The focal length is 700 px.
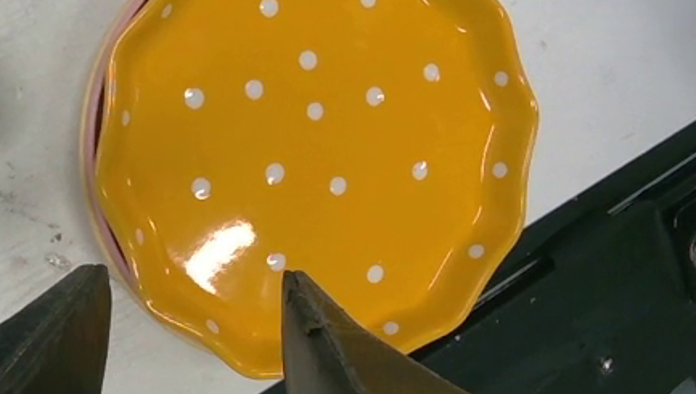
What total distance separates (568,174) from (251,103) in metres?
0.24

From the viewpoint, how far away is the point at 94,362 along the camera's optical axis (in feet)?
0.40

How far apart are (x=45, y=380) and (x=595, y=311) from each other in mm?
429

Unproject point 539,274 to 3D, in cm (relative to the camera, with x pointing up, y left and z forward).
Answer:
(-4.7, -11.2, 44.7)

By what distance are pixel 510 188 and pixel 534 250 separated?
12.2cm

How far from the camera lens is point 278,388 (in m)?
0.36

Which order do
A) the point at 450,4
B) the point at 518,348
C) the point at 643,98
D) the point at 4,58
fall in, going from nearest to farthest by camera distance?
the point at 4,58
the point at 450,4
the point at 518,348
the point at 643,98

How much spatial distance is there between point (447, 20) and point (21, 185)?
0.20 metres

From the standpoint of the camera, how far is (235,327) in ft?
0.94

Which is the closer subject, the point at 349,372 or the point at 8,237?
the point at 349,372

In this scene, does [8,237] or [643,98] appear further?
[643,98]

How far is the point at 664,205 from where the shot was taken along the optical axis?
49.8 centimetres

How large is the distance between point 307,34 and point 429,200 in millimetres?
94

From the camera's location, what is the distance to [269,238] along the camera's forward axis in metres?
0.29

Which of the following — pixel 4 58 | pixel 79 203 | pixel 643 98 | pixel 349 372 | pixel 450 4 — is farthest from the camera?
pixel 643 98

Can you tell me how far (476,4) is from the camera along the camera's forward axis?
1.038ft

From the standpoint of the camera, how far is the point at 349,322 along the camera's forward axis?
0.360 ft

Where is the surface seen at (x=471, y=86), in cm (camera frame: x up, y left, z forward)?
(5.0, -5.4, 33.1)

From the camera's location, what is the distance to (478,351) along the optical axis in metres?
0.42

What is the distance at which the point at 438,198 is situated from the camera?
12.97 inches

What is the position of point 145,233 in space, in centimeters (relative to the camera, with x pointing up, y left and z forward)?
(-1.4, 7.9, 26.4)

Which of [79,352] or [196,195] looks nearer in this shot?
[79,352]

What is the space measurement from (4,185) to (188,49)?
0.10 meters
